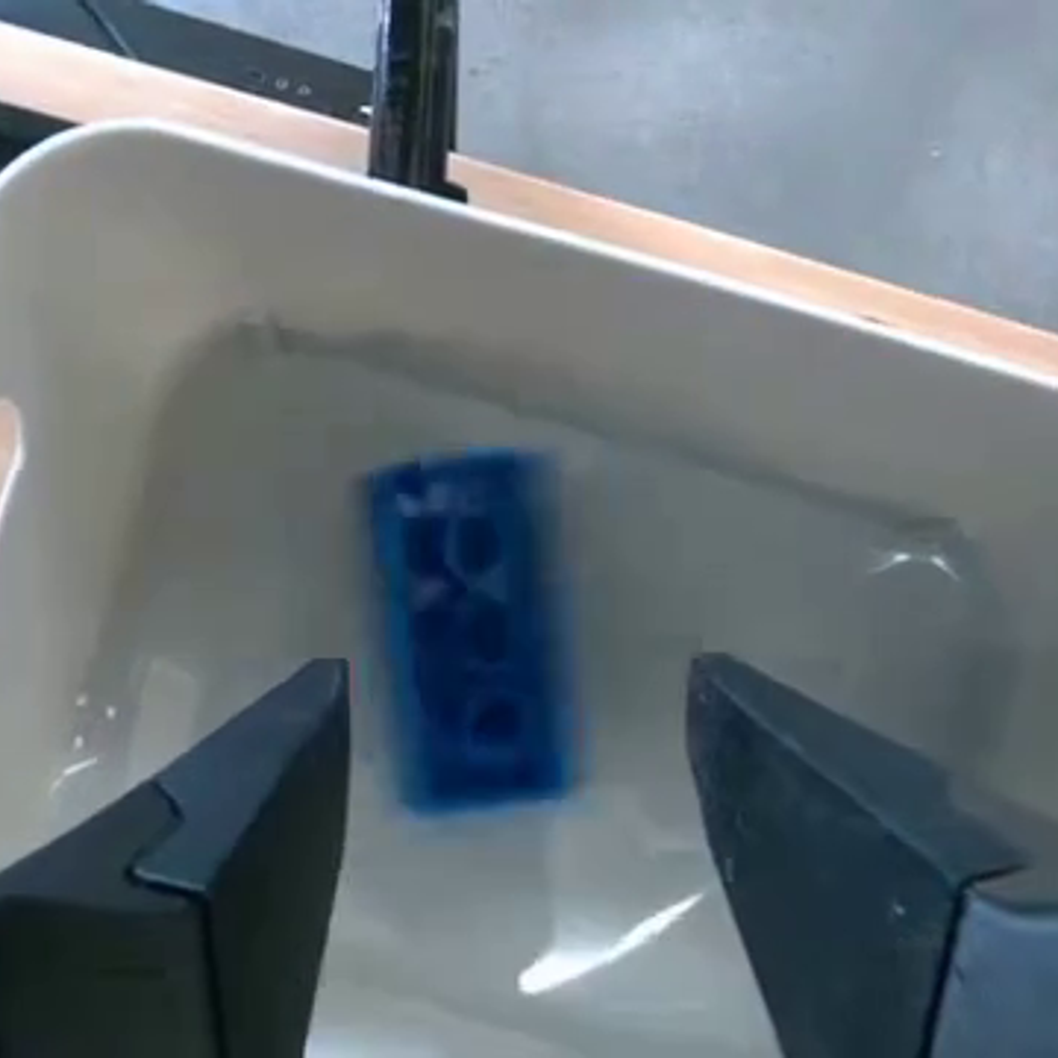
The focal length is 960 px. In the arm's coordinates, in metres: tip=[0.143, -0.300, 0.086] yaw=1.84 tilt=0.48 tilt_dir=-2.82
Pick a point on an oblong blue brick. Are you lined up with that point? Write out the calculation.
Oblong blue brick: pixel (468, 624)
Where the gripper would land: (503, 675)
Gap right in the picture ~ -0.007 m
Gap up in the picture ~ 0.010 m
Picture right, in the arm's axes = (cos(yaw), sin(yaw)) = (cos(1.84), sin(1.84)) = (-0.266, 0.964)
Picture up, in the arm's axes = (-sin(yaw), cos(yaw)) = (-0.964, -0.266)
Move = gap right * picture right + gap up * picture up = -0.007 * (-0.266, 0.964) + 0.010 * (-0.964, -0.266) = (-0.008, -0.009) m
Target = tip + move = (0.143, -0.300) + (-0.008, -0.009) = (0.135, -0.309) m
Length of the move = sqrt((-0.008)**2 + (-0.009)**2) = 0.012 m
Lined up (within 0.02 m)? 0.012 < 0.02, so yes
